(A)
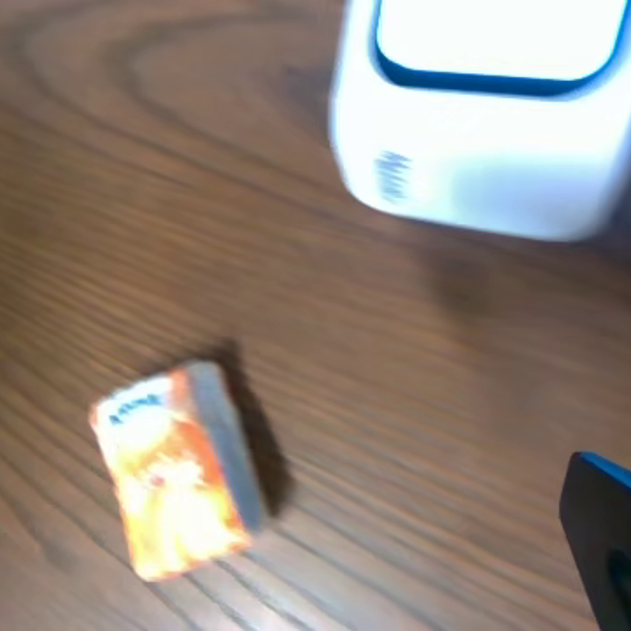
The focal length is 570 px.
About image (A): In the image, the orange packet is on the left.
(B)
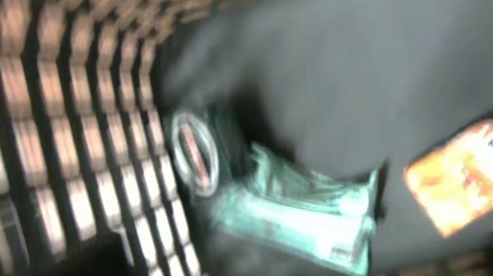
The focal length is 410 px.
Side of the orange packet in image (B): right.
